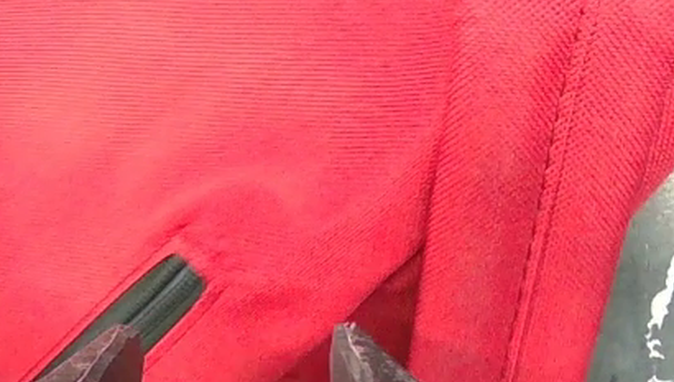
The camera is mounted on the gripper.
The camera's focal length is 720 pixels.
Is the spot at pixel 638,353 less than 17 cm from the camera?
Nope.
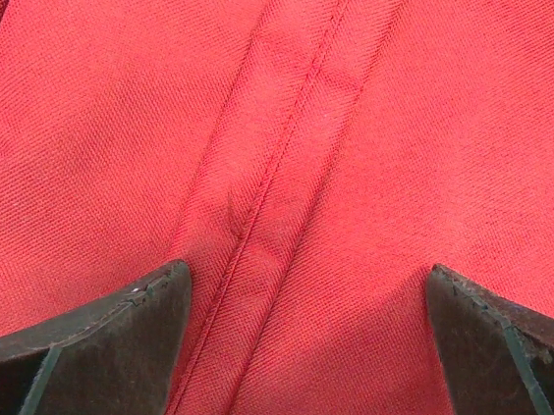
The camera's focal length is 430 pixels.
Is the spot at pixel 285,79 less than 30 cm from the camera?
Yep.
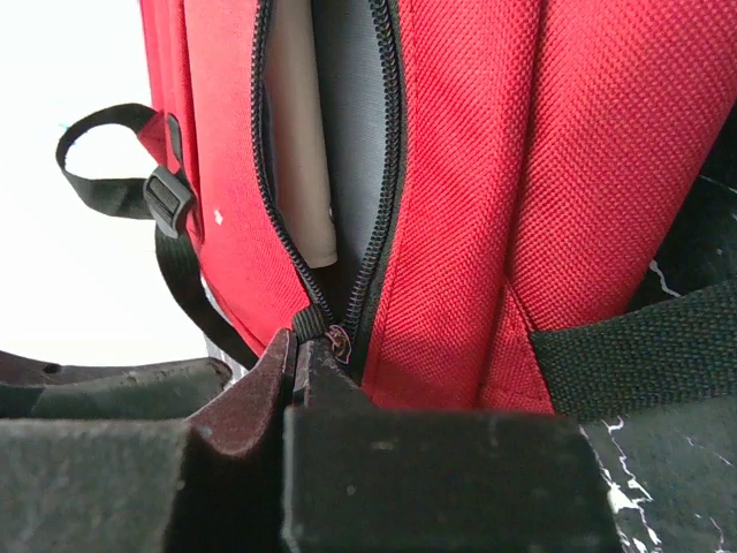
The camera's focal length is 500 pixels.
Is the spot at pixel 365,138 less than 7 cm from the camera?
Nope.
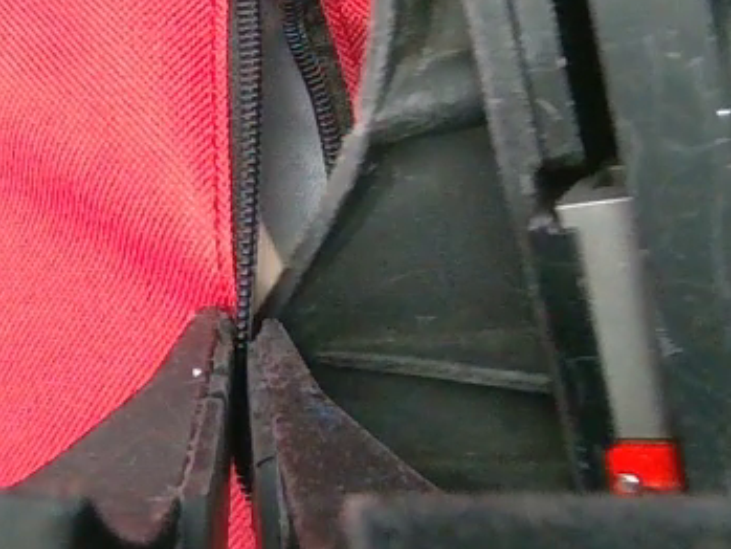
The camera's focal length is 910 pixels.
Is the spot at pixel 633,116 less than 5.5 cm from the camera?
Nope.
